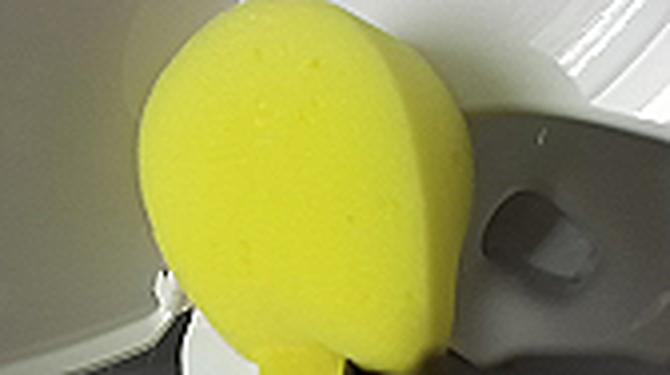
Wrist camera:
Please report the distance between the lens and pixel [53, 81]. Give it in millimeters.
177mm
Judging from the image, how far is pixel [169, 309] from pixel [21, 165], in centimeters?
12.9cm
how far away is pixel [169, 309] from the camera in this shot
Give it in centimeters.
25.2cm
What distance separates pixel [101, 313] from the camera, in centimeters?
24.6cm
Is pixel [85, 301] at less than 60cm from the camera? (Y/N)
Y
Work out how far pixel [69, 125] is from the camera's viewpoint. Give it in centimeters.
18.9cm
